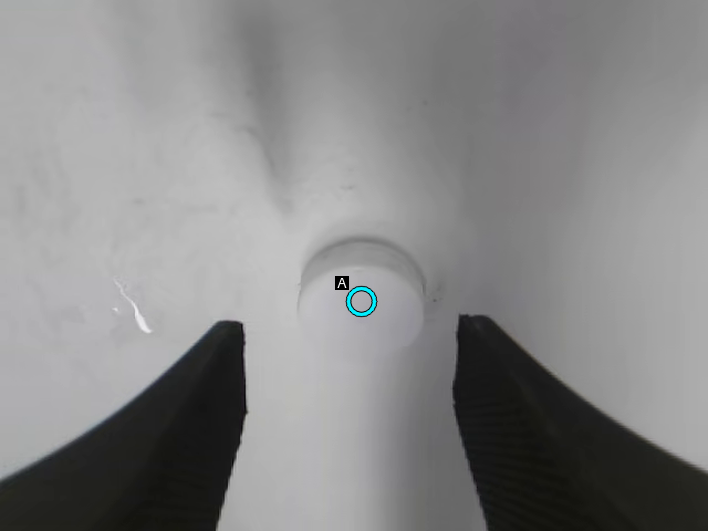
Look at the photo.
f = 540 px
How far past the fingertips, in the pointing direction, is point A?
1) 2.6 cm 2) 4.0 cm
2)
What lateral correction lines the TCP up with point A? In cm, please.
0.4 cm right.
